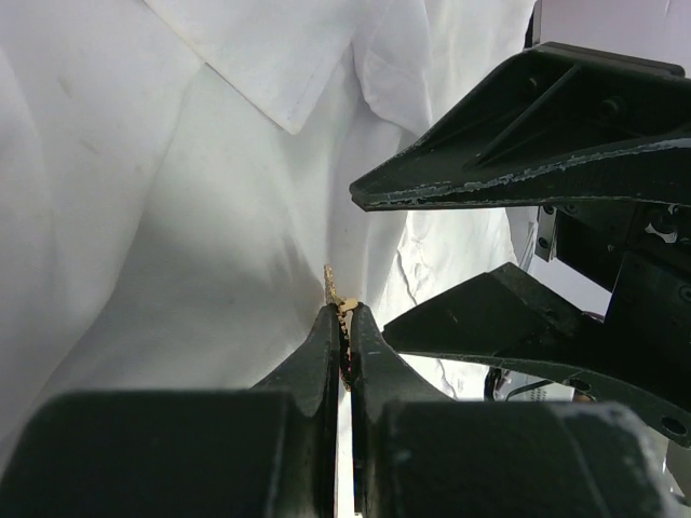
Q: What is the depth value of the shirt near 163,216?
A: 11.3 cm
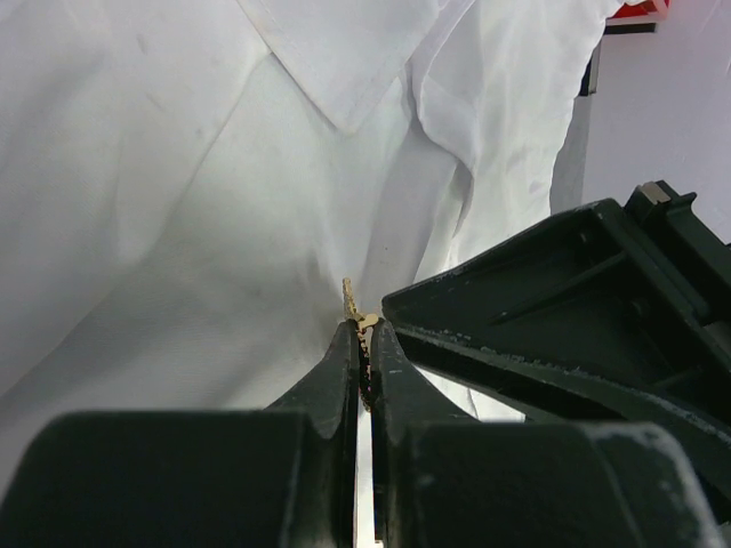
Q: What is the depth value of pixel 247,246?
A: 13.2 cm
